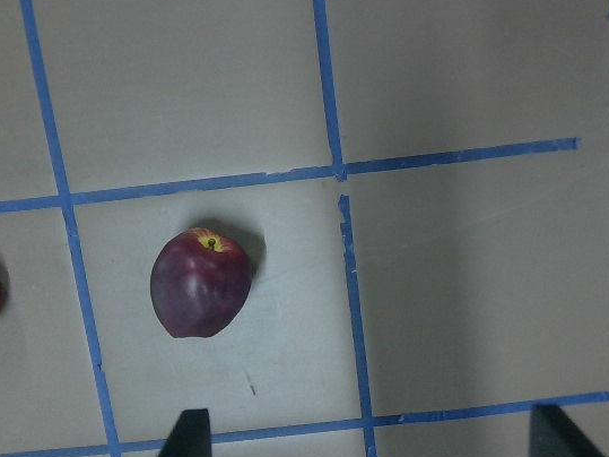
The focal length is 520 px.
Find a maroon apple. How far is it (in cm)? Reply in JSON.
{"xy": [201, 277], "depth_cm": 39.7}
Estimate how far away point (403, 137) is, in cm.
44.4
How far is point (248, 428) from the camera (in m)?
0.491
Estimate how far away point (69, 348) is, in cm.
47.7
